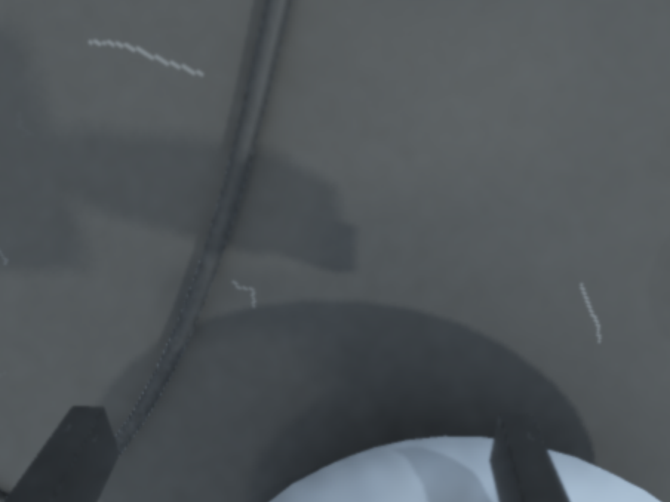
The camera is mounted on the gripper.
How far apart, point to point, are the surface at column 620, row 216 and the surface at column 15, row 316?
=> About 158 mm.
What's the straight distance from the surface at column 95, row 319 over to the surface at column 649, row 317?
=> Around 149 mm, point to point.
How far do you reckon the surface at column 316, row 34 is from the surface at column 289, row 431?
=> 119 mm or so.
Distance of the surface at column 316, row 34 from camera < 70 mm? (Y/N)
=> N
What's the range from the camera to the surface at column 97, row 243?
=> 132 mm from the camera.
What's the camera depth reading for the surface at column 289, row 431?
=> Depth: 168 mm.
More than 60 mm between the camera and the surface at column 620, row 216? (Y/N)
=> Y
